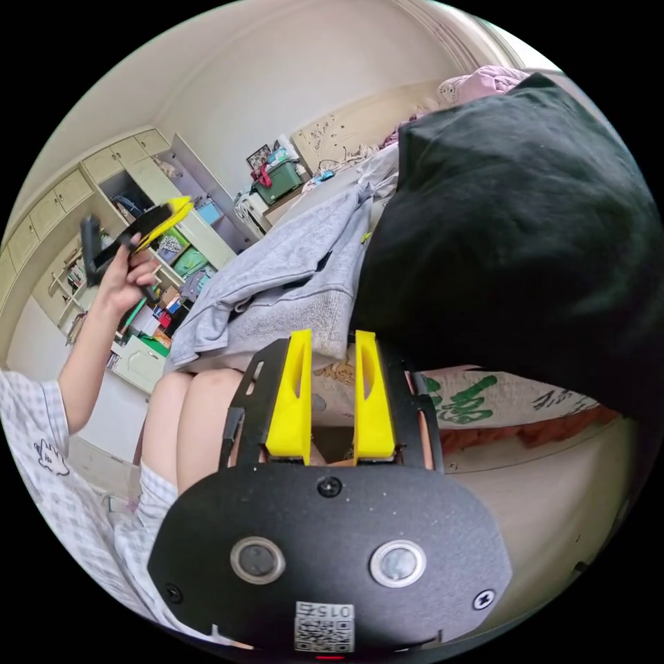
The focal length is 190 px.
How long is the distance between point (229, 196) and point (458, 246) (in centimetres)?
331.4

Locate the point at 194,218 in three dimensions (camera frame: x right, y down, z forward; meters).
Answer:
(-1.930, -1.632, 2.011)

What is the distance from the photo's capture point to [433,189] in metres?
0.109

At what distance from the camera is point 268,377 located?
3.33 inches

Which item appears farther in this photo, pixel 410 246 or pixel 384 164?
pixel 384 164

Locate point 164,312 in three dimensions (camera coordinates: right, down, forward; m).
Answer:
(-2.176, -0.310, 1.963)

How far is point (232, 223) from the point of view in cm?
264.5

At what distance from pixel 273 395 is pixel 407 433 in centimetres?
5.4

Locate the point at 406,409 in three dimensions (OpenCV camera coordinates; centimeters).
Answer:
(2.9, 2.9, 7.1)

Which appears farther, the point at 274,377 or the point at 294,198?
the point at 294,198

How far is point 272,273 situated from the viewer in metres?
0.251

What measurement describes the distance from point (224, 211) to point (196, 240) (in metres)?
0.804

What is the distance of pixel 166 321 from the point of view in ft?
6.544

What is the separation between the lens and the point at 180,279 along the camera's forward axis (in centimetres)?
188.7

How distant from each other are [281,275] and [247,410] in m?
0.203

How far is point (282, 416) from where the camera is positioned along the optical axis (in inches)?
2.71

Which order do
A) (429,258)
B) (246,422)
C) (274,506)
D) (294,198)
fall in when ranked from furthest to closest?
(294,198), (429,258), (246,422), (274,506)

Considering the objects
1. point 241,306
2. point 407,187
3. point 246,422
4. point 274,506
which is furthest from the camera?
point 241,306

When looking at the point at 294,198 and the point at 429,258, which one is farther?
the point at 294,198

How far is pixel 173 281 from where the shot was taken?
1.848 meters

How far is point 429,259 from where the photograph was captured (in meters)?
0.106

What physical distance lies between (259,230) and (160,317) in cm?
172.4

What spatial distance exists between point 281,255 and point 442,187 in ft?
0.792
